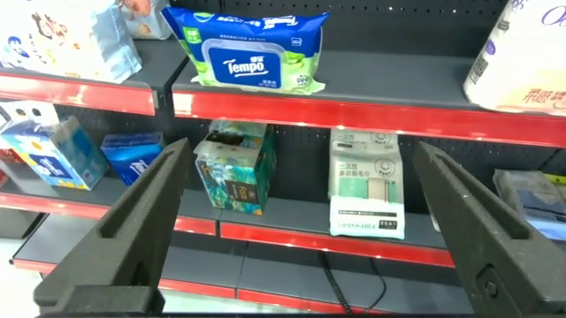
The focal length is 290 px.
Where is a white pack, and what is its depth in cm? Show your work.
Location: (366, 163)
Edge pixels: (365, 236), (369, 144)
Size in pixels = √((369 - 365)² + (236 - 144)²) = 92 px
True size ≈ 22.2 cm
Depth = focal length · true size / size in pixels = 290 · 22.2 / 92 = 70.0 cm
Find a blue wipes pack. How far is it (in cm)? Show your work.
Location: (252, 54)
Edge pixels: (184, 49), (320, 53)
Size in pixels = √((320 - 184)² + (53 - 49)²) = 136 px
True size ≈ 17.5 cm
Depth = focal length · true size / size in pixels = 290 · 17.5 / 136 = 37.3 cm
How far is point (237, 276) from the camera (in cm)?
93.8
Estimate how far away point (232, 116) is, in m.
0.421
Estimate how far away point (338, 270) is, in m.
0.953
